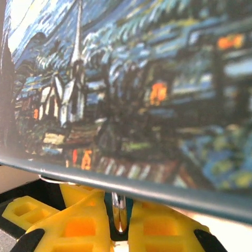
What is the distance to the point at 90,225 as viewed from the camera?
0.229 ft

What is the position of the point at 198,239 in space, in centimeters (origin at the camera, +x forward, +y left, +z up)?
(5.9, -2.0, -3.2)

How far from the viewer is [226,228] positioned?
109mm

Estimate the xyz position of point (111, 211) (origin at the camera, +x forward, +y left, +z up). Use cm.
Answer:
(7.6, 0.5, -3.2)

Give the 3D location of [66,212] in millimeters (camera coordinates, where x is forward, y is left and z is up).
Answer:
(72, 21, -31)

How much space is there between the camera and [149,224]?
0.069 metres

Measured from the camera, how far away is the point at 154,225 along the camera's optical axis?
0.229ft

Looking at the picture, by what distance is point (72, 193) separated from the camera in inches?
5.17

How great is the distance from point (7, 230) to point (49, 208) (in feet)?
0.075

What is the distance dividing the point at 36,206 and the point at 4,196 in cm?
3.3

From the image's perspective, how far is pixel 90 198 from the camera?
0.083 meters

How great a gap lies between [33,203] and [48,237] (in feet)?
0.215

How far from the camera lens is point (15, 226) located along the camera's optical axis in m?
0.096

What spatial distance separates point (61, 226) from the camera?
0.064m

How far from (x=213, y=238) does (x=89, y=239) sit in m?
0.036

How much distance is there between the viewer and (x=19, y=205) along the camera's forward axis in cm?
11.3
